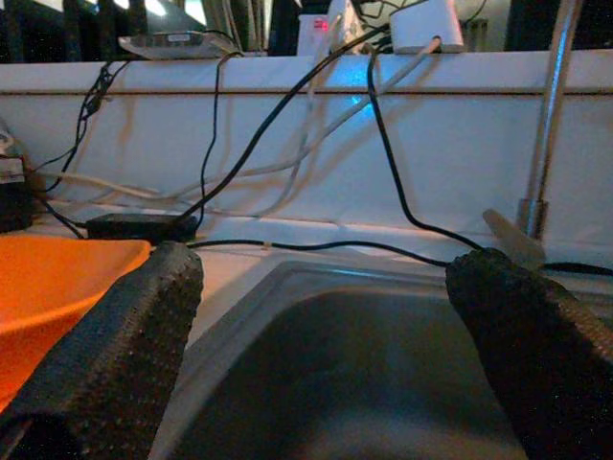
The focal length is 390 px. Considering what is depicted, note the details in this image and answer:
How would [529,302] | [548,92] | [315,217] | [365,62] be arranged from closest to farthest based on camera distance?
[529,302] < [548,92] < [365,62] < [315,217]

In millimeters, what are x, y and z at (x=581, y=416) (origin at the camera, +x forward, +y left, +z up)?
(63, -45, -31)

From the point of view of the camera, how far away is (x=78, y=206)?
0.581 metres

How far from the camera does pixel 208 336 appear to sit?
0.931 ft

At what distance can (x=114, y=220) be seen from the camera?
516 millimetres

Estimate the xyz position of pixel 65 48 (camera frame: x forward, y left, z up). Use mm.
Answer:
(601, 372, 276)

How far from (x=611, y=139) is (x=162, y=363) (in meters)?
0.477

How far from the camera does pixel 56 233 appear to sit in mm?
542

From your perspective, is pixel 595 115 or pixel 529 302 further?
pixel 595 115

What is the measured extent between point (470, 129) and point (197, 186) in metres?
0.344

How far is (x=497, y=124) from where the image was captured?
0.405 m

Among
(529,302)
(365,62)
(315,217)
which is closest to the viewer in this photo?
(529,302)

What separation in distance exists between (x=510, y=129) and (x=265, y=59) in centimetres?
28.0

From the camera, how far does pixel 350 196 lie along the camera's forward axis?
476 millimetres

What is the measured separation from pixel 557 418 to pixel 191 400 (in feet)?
0.655

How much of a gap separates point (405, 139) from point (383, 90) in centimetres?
6.6

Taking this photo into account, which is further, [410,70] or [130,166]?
[130,166]

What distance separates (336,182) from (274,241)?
0.375 ft

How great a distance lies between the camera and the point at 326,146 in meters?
0.463

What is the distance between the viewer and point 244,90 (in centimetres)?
46.5

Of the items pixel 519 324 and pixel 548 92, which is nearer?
pixel 519 324

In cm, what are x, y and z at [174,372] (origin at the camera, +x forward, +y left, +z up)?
(7.9, 2.7, -3.0)

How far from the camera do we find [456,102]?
16.10 inches
